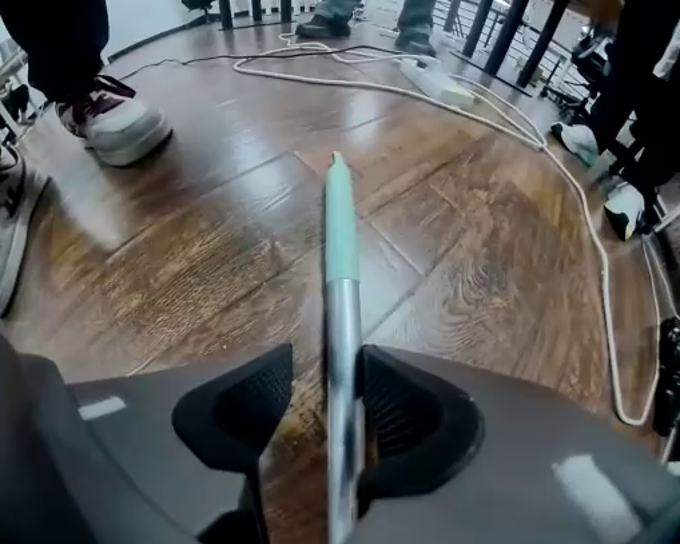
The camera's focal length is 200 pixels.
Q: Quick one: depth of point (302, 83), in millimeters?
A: I'd estimate 228 millimeters.
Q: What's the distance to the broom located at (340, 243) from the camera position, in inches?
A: It's roughly 5.2 inches from the lens.
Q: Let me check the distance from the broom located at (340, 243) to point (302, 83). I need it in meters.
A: Roughly 0.294 meters.
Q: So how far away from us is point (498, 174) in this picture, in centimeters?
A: About 20.4 centimeters from the camera.
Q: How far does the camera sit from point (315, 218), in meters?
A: Its depth is about 0.143 meters.
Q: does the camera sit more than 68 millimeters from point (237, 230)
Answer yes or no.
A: yes
